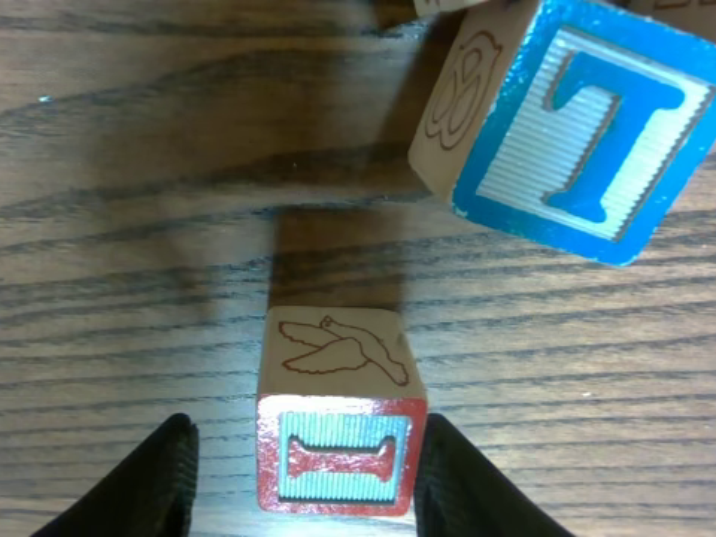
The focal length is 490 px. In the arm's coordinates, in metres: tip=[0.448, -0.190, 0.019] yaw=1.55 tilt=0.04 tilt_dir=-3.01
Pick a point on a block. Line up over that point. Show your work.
Block: at (342, 393)
Going straight down, the gripper lands at: (293, 441)
Gap right in the image ≈ 0.009 m
Gap up in the image ≈ 0.015 m
Image right, in the arm's axes = (cos(yaw), sin(yaw)) = (cos(1.55), sin(1.55)) = (0.021, 1.000)
Image up, in the arm's axes = (-sin(yaw), cos(yaw)) = (-1.000, 0.021)
Move = gap right × image right + gap up × image up = 0.009 × (0.021, 1.000) + 0.015 × (-1.000, 0.021) = (-0.015, 0.009) m
Goal = tip + move = (0.448, -0.190) + (-0.015, 0.009) = (0.433, -0.181) m
Length of the move = √((-0.015)² + 0.009²) = 0.017 m
Lined up before the move (within 0.02 m)? 0.017 < 0.02, so yes
